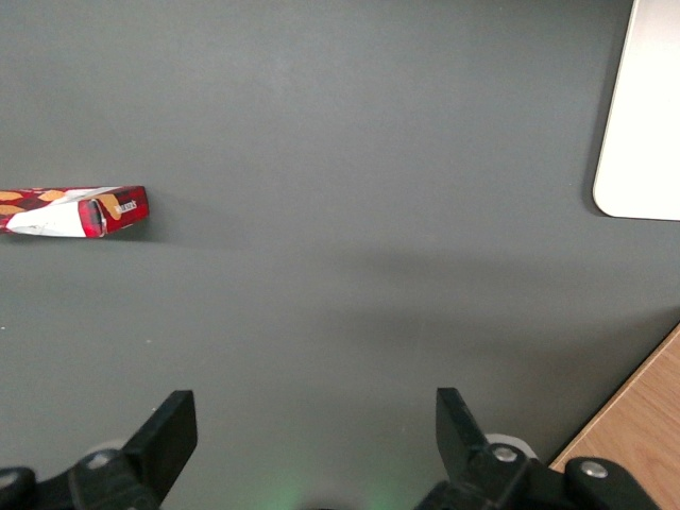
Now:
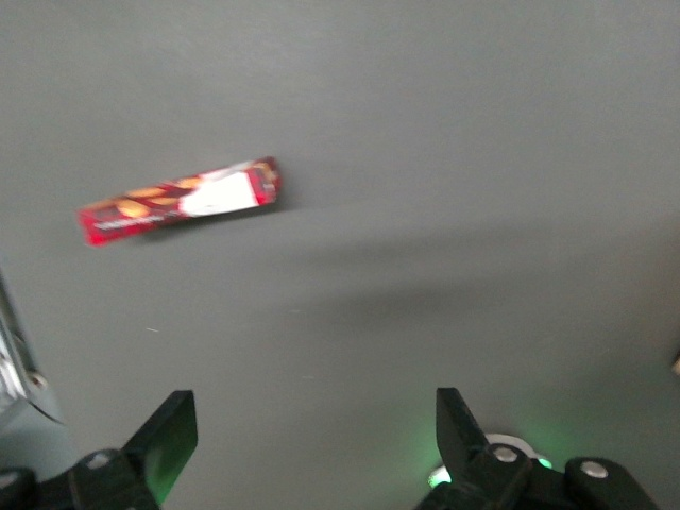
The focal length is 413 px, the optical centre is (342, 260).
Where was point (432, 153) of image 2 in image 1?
[306, 218]
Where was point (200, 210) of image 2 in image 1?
[23, 229]
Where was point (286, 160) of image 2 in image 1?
[158, 194]
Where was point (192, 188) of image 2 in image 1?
[48, 202]
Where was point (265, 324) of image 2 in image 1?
[117, 348]
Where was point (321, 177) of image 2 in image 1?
[191, 218]
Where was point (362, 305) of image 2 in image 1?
[218, 351]
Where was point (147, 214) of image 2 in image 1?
out of view
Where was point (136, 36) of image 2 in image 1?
[23, 41]
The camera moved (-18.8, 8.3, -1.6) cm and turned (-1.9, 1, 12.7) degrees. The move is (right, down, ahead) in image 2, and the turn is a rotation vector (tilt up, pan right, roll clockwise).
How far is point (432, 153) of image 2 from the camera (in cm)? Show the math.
In image 1: (306, 218)
Lens distortion: small
With the camera's turn undone = (306, 218) rotated by (1.9, -1, -12.7) degrees = (289, 214)
Disparity in x = 289 - 432 = -143 px
Pixels from centre = 289 - 342 = -53 px
Depth = (focal length * move right - pixels from centre * move ahead) / disparity = (413 * (-18.8) - (-53) * (-1.6)) / (-143) = (-7764.4 - 84.8) / (-143) = -7849.2 / (-143) = 54.9 cm
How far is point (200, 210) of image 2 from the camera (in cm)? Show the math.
In image 1: (23, 229)
Lens distortion: small
With the camera's turn undone = (23, 229) rotated by (1.9, -1, -12.7) degrees = (11, 288)
Disparity in x = 11 - 200 = -189 px
Pixels from centre = 11 - 342 = -331 px
Depth = (focal length * move right - pixels from centre * move ahead) / disparity = (413 * (-18.8) - (-331) * (-1.6)) / (-189) = (-7764.4 - 529.6) / (-189) = -8294 / (-189) = 43.9 cm
